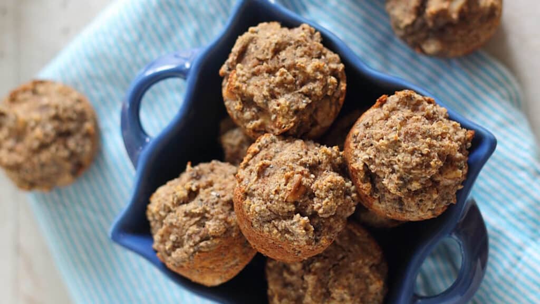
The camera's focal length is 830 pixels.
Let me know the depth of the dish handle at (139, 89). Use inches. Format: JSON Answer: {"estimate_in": 18.4}
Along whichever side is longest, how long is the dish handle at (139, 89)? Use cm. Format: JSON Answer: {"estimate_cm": 6.0}
